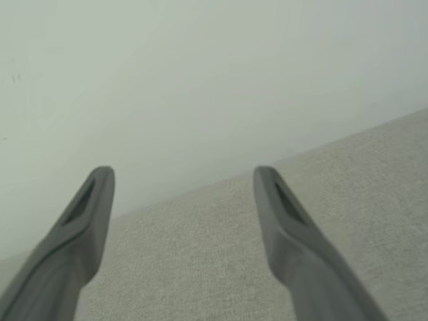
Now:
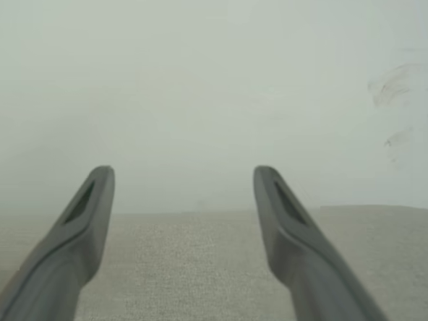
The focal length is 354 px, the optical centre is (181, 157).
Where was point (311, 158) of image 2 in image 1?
[395, 68]
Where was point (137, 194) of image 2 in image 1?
[233, 160]
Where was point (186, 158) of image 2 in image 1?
[267, 112]
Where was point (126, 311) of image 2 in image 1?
[257, 248]
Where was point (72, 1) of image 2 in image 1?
[120, 12]
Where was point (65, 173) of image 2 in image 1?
[165, 163]
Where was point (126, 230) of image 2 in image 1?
[233, 189]
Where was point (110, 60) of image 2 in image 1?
[169, 50]
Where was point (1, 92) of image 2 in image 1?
[92, 113]
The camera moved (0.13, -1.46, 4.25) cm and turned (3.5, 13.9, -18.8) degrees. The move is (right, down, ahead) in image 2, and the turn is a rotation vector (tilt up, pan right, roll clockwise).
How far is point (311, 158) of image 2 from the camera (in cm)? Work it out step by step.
In image 1: (395, 68)
Lens distortion: small
Corrected for the turn = (395, 68) rotated by (-3.5, -13.9, 18.8) degrees = (302, 151)
Disparity in x = 302 - 311 = -9 px, too small to triangulate
Depth by eye ~ 60.7 cm
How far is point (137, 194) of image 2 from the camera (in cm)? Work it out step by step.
In image 1: (233, 160)
Lens distortion: small
Corrected for the turn = (233, 160) rotated by (-3.5, -13.9, 18.8) degrees = (141, 184)
Disparity in y = 184 - 194 = -10 px
Pixels from centre = 184 - 157 = 27 px
Depth = (focal length * move down - pixels from centre * move ahead) / disparity = (354 * (-1.46) - 27 * 4.25) / (-10) = (-516.84 - 114.75) / (-10) = -631.59 / (-10) = 63.2 cm
